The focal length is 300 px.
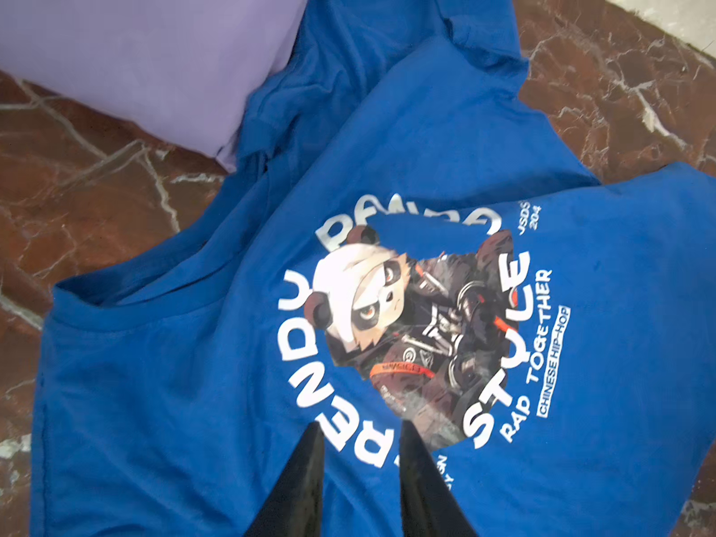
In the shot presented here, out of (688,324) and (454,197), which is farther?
(688,324)

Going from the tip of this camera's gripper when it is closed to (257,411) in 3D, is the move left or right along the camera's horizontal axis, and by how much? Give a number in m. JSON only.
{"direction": "left", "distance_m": 0.072}

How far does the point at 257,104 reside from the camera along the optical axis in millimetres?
193

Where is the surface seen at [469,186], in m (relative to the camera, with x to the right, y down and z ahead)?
(0.098, -0.067, 0.262)

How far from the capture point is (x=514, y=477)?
0.255m

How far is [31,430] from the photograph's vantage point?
19.1 centimetres

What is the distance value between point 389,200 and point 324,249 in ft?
0.212

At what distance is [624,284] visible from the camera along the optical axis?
0.961ft

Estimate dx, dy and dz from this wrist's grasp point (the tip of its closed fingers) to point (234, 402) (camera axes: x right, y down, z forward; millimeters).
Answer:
(-86, 37, 117)

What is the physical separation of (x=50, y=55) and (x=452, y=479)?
36.5cm

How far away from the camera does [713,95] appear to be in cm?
34.0

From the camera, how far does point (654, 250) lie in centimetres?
30.1

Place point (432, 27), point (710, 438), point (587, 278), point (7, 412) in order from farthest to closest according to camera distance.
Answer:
point (710, 438) → point (587, 278) → point (432, 27) → point (7, 412)

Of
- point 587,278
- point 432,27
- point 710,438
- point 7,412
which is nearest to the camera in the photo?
point 7,412

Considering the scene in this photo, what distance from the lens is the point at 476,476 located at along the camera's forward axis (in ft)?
0.813

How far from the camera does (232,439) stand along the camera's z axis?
210 millimetres

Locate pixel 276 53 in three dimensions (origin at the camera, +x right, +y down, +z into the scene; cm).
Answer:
(-5.5, -13.6, 20.3)

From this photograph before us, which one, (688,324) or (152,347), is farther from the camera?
(688,324)

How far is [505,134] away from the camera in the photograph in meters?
0.275

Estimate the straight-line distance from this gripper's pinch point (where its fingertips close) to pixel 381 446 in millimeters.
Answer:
160

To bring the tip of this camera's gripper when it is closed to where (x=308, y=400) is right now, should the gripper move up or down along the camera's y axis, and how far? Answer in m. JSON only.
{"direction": "down", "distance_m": 0.041}

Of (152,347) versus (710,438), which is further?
(710,438)

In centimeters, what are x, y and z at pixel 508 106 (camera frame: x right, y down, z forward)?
(13.8, -13.9, 27.5)

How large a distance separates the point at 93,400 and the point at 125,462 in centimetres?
4.3

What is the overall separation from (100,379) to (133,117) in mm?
155

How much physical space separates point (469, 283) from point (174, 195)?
239mm

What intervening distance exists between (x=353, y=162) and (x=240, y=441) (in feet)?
0.680
